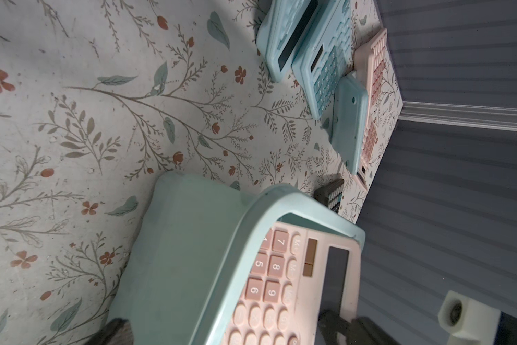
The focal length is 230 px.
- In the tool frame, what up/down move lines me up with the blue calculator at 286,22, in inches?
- up: 5.0 inches
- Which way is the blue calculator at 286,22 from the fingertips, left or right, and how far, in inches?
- right: 1.8 inches
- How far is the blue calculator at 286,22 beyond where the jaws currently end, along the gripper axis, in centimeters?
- 19.2 centimeters
